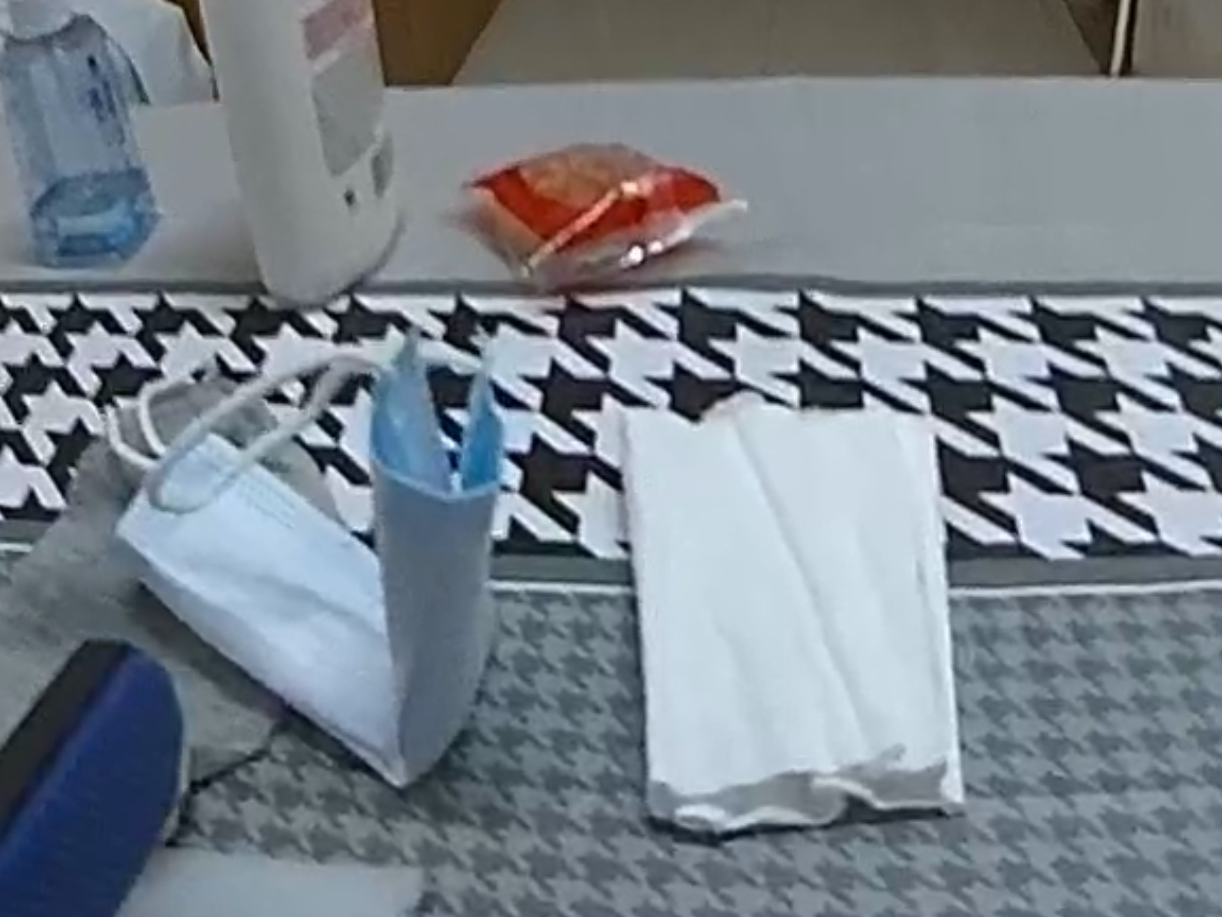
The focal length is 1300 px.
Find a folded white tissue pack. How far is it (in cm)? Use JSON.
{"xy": [796, 623], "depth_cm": 26.6}
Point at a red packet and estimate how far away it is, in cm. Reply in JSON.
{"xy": [595, 209], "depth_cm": 40.6}
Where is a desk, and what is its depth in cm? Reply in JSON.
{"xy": [923, 198], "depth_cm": 45.7}
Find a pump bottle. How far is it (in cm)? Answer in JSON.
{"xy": [287, 49], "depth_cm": 36.8}
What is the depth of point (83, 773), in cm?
8.9
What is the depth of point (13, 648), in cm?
26.6
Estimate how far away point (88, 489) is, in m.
0.288
